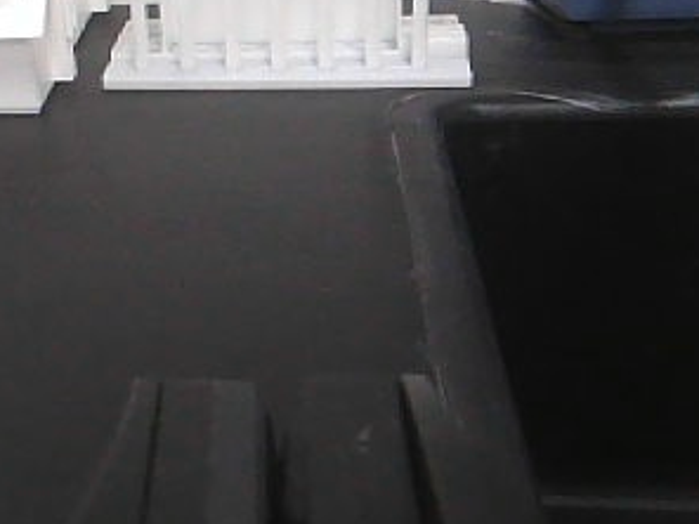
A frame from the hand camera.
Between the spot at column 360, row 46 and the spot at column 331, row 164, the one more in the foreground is the spot at column 331, row 164.
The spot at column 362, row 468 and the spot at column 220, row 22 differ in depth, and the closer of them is the spot at column 362, row 468.
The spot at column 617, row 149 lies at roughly 65.4cm from the camera.
